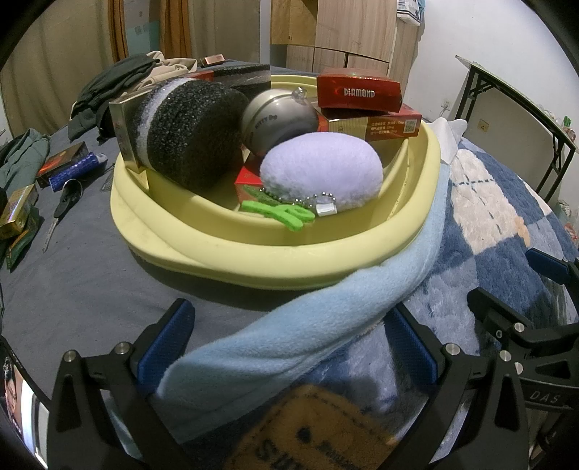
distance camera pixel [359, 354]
Roughly 87 mm.

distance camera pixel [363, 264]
Roughly 81 mm.

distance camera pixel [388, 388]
Roughly 75 mm.

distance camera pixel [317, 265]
Roughly 76 mm.

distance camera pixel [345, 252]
Roughly 79 mm.

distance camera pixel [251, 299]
Roughly 102 mm.

